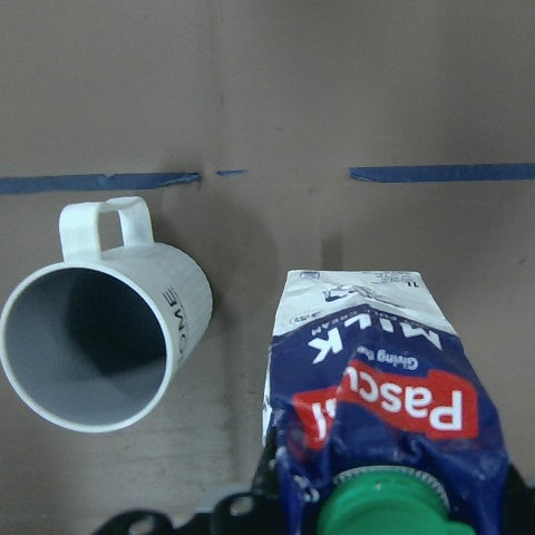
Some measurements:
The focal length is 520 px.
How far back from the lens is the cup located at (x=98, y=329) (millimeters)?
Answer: about 315 millimeters
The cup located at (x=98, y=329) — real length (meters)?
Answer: about 0.115 meters
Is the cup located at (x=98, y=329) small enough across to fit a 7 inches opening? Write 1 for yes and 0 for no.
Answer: 1
